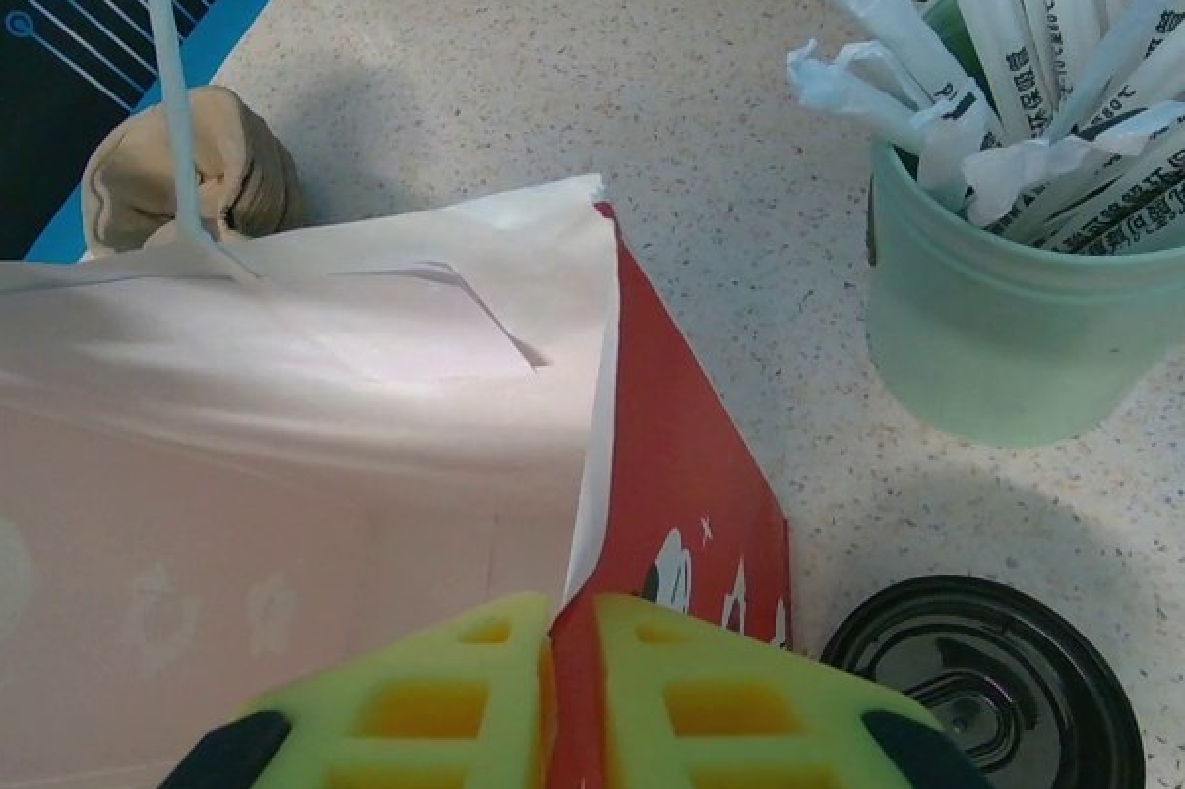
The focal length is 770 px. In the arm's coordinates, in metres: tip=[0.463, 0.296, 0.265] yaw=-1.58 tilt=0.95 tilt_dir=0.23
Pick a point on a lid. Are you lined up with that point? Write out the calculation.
Lid: pixel (1016, 685)
Where the gripper would land if lowered vertically: (764, 687)
Gap right in the image ≈ 0.083 m
Gap up in the image ≈ -0.002 m
Image right, in the arm's axes = (cos(yaw), sin(yaw)) = (cos(-1.58), sin(-1.58)) = (-0.009, -1.000)
Image up, in the arm's axes = (-sin(yaw), cos(yaw)) = (1.000, -0.009)
Move = gap right × image right + gap up × image up = 0.083 × (-0.009, -1.000) + (-0.002) × (1.000, -0.009) = (-0.003, -0.083) m
Target = tip + move = (0.463, 0.296) + (-0.003, -0.083) = (0.460, 0.213) m
Distance to move = √((-0.003)² + (-0.083)²) = 0.083 m
Lined up (within 0.02 m)? 0.083 ≥ 0.02, so no
